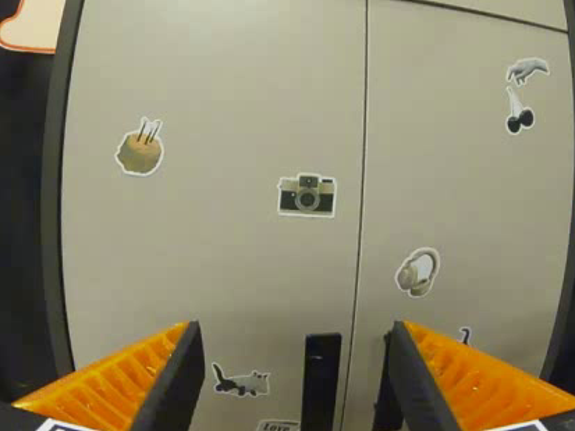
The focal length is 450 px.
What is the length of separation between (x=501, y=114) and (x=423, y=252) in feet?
0.545

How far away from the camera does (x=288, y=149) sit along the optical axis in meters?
0.349

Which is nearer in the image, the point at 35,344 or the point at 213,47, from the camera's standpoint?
the point at 213,47

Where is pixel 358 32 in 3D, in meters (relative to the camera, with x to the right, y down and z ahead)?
(0.062, -0.179, 0.352)

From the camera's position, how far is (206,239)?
342 millimetres

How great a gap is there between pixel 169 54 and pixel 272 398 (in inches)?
13.48

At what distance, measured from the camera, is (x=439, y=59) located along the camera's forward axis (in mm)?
366

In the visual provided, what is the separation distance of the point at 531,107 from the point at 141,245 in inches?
15.17

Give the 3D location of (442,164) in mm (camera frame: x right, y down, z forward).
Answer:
(136, -47, 374)

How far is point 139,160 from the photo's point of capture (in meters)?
0.326

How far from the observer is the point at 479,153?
379 mm

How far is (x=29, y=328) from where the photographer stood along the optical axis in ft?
2.220

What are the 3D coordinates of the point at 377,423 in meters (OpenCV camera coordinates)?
(0.086, 0.243, 0.401)

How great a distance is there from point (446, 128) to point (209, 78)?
0.212m

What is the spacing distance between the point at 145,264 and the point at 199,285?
46mm

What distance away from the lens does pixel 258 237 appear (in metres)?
0.350

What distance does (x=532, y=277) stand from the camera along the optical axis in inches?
15.88

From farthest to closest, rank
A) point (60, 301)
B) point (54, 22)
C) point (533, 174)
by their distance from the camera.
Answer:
1. point (54, 22)
2. point (533, 174)
3. point (60, 301)

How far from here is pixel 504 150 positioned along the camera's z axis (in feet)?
1.255

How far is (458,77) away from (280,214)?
0.217m

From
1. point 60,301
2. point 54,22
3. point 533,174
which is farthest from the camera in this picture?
point 54,22

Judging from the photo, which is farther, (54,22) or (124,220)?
(54,22)

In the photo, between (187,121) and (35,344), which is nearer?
(187,121)
